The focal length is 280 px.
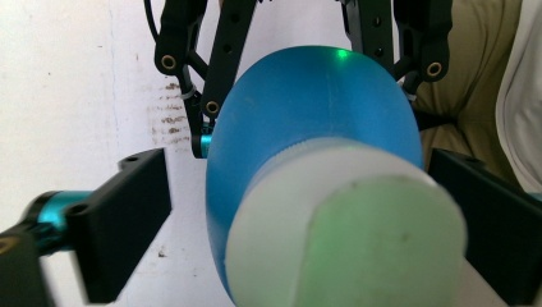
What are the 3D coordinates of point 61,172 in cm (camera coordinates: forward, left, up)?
(29.3, 22.3, -2.0)

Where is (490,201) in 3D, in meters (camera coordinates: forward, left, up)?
(0.072, -0.057, -0.013)

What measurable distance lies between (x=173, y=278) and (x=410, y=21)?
31.3cm

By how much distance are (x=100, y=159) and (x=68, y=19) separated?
145mm

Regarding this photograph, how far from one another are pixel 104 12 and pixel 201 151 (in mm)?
250

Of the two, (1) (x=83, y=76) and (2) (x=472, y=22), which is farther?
(2) (x=472, y=22)

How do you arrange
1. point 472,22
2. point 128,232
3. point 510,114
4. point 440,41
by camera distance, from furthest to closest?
point 472,22
point 510,114
point 440,41
point 128,232

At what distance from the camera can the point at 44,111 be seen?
11.33 inches

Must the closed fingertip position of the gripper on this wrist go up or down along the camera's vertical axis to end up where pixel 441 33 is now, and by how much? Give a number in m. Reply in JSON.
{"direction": "up", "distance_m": 0.051}

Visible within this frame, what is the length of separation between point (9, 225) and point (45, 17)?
0.223 m

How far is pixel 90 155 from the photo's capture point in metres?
0.291

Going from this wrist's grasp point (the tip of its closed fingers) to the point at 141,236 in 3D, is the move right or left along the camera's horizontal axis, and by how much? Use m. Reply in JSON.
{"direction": "left", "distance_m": 0.049}

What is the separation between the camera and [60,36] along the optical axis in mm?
282

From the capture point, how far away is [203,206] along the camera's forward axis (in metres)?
0.295

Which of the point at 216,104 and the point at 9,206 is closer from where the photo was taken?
the point at 216,104

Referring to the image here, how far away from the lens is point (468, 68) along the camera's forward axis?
1.313 feet

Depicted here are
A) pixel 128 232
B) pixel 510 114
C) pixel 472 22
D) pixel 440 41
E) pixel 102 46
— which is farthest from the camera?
pixel 472 22

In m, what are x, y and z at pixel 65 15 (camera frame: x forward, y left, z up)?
(0.281, 0.209, 0.140)

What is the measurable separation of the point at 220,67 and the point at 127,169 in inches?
2.04

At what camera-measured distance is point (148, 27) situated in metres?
0.280

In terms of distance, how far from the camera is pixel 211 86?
111 mm

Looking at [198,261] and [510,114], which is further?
[510,114]

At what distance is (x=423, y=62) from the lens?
105 mm

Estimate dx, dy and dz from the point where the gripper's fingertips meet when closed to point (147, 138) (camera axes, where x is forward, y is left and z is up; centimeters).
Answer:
(17.6, 13.9, 2.3)

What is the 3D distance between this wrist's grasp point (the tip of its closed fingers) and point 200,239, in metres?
0.220

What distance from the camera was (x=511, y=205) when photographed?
0.216 ft
